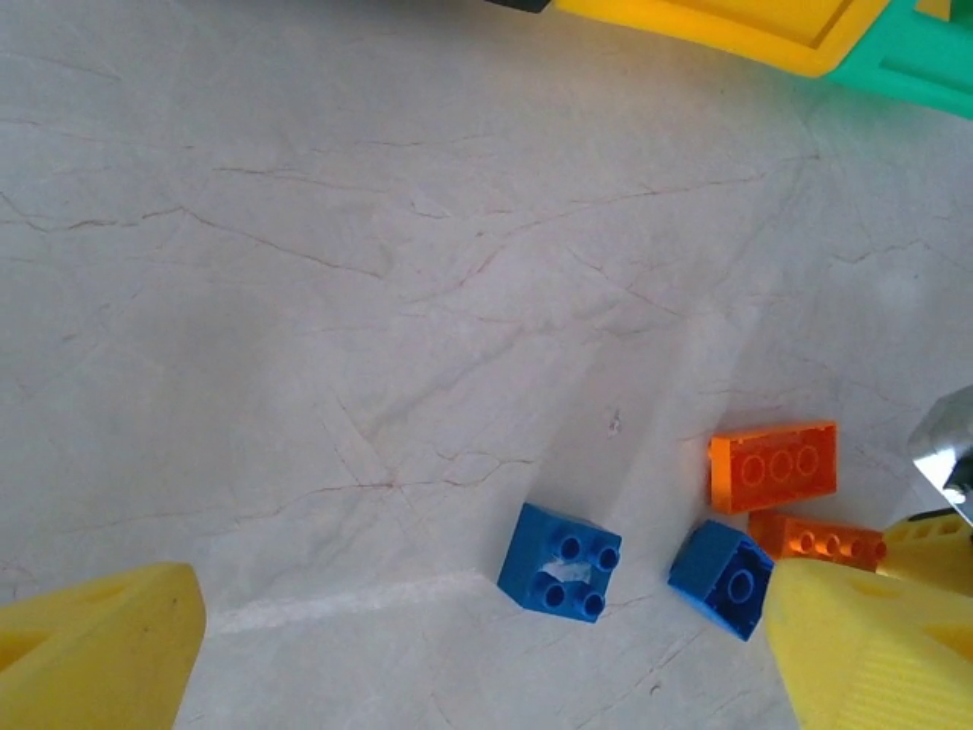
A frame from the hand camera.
(1) Bucketing x into two bins where bin 0 is the right half, which does the smaller orange lego at (768, 467) fall in, column 0 or column 1?
Solution: column 0
(2) On the horizontal interval spanning the centers of the stud-up blue lego at (563, 558) and the smaller orange lego at (768, 467), which end, right or left, is the smaller orange lego at (768, 467) at?
Solution: right
